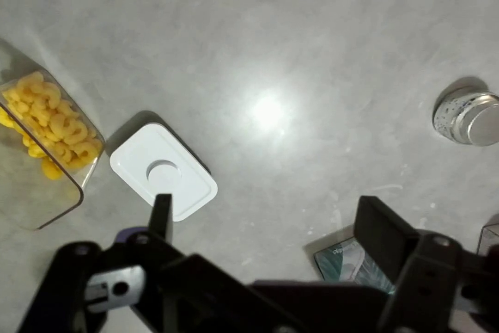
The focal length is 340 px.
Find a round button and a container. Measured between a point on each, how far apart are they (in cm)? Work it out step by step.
Round button: at (163, 174), depth ≈ 50.9 cm
Container: at (467, 111), depth ≈ 47.6 cm
Difference across the image ≈ 43.9 cm
Depth difference = 50.9 - 47.6 = 3.3 cm
Straight-line distance = √(difference across the image² + depth difference²) = √(43.9² + 3.3²) = 44.0 cm
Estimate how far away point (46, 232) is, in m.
0.609
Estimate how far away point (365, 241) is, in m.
0.151
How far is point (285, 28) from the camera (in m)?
0.463
